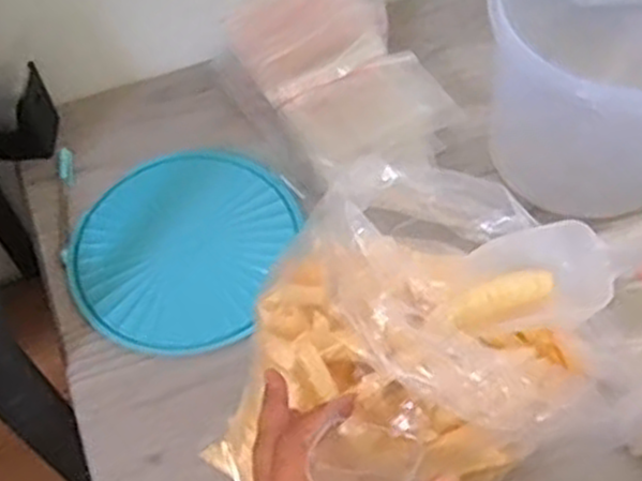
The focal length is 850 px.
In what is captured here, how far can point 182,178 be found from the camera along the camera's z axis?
820 mm

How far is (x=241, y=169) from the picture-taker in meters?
0.818

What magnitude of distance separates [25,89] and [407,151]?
354 millimetres

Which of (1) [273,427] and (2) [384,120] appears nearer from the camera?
(1) [273,427]

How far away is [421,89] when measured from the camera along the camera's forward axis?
2.614 feet

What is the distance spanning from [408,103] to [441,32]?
14.8 centimetres

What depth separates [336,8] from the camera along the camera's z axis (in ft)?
2.634

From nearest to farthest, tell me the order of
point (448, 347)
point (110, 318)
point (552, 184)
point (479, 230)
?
point (448, 347) → point (479, 230) → point (110, 318) → point (552, 184)

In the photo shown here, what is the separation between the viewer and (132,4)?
85.3 centimetres

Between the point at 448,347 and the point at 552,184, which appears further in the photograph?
the point at 552,184

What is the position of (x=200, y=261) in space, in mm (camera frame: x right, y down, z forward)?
(-109, 20, 774)

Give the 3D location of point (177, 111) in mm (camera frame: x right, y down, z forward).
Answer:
(-145, -130, 865)

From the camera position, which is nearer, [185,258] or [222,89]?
[185,258]

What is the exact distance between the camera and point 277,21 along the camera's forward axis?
0.788 metres

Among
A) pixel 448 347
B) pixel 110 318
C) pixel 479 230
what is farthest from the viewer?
pixel 110 318

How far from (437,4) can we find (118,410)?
1.787 feet

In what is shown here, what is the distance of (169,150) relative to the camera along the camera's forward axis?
841mm

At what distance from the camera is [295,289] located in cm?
52.0

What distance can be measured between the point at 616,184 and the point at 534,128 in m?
0.096

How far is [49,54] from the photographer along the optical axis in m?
0.838

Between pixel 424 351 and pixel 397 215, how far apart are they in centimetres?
11.9

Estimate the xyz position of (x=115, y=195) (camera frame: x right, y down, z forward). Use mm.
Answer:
(-195, -43, 809)

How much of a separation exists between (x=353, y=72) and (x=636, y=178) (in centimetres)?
28.0
